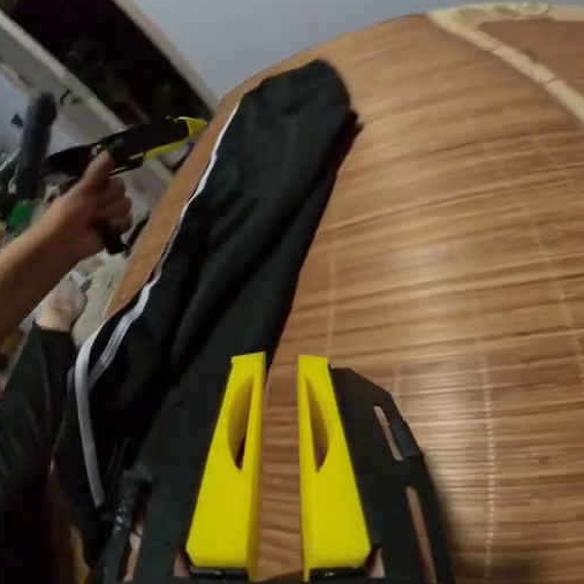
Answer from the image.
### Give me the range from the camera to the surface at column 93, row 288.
Its depth is about 33.2 inches.

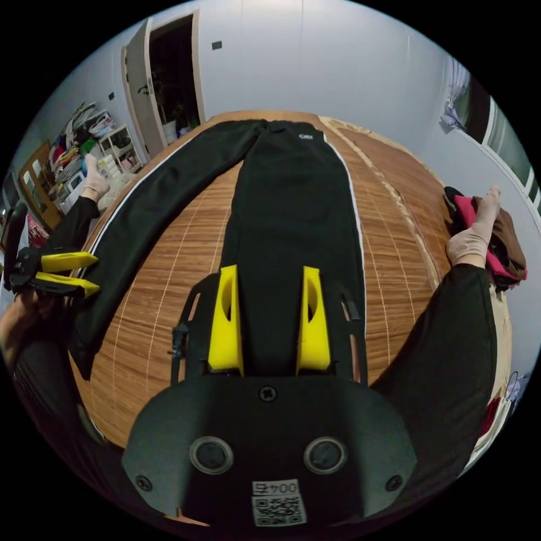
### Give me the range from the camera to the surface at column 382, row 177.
Its depth is about 15.4 inches.

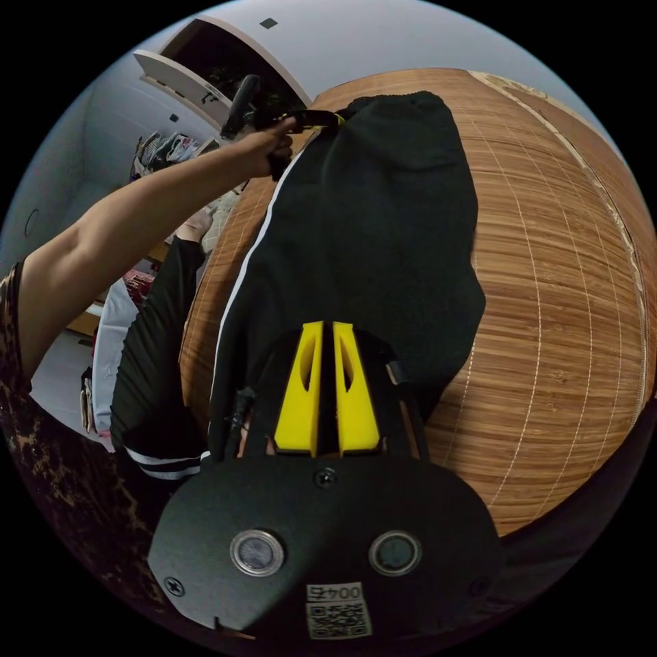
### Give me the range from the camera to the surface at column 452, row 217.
Its depth is about 6.1 inches.

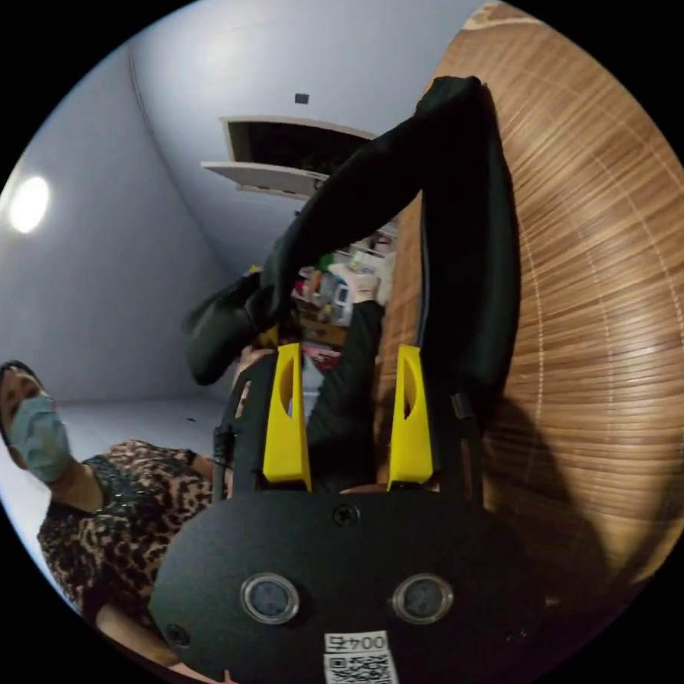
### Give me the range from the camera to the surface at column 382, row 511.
Its depth is about 1.7 inches.

